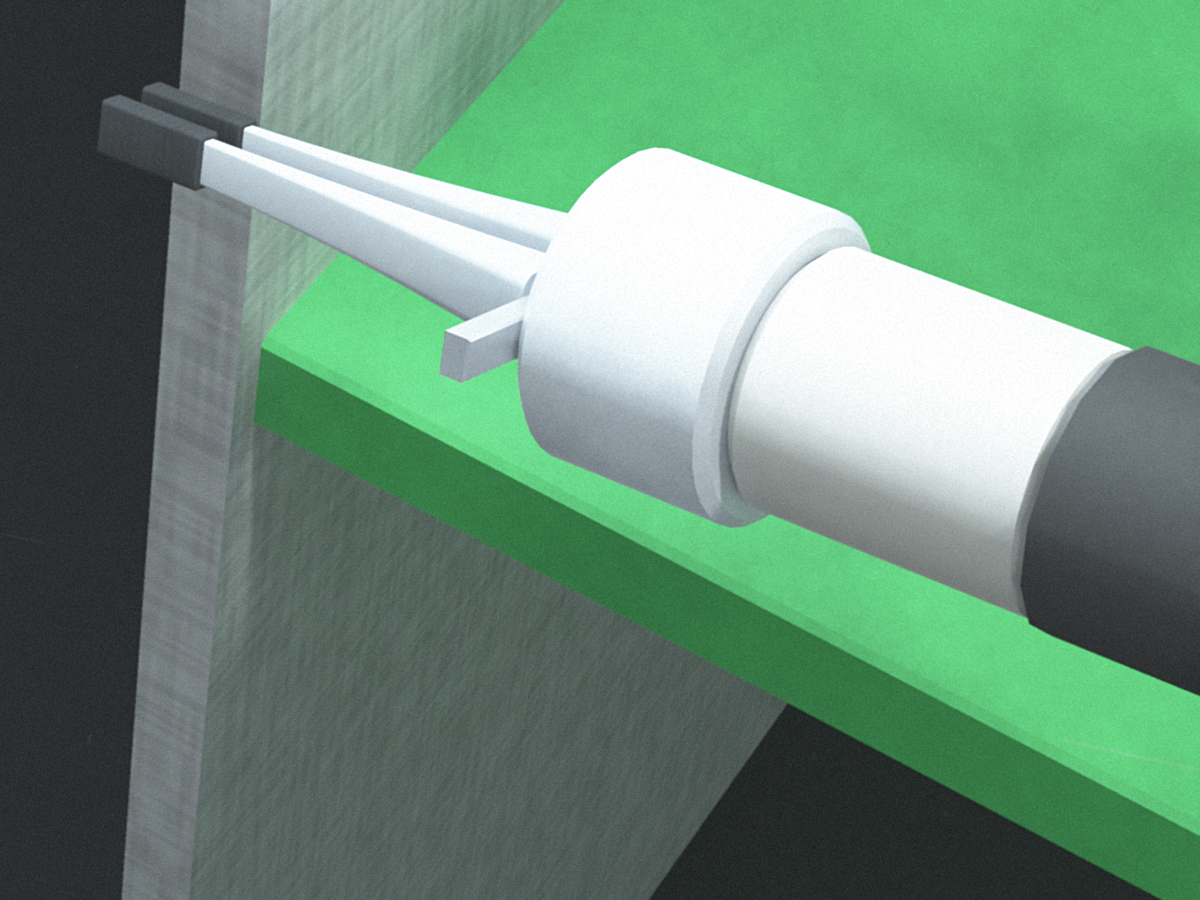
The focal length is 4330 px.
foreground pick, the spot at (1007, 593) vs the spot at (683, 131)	spot at (1007, 593)
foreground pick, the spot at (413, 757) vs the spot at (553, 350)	spot at (553, 350)
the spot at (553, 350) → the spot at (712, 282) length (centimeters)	3.4
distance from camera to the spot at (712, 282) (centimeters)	79.1
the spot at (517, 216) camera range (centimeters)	84.8
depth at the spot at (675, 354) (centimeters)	79.0
